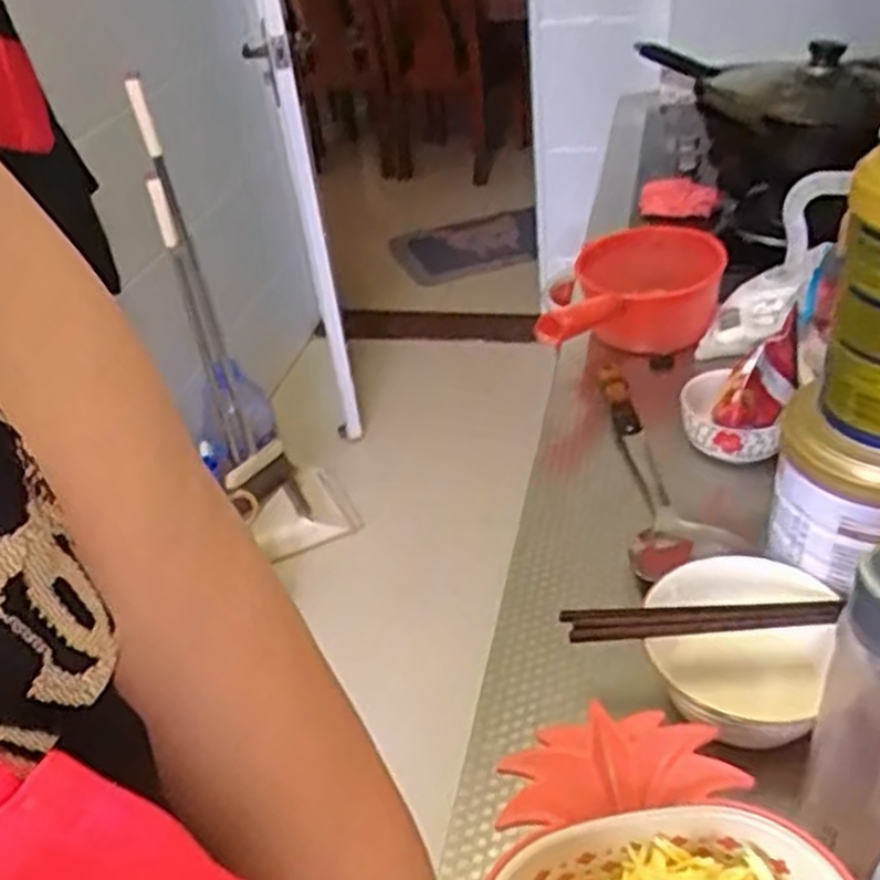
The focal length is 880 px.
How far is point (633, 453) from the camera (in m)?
0.864
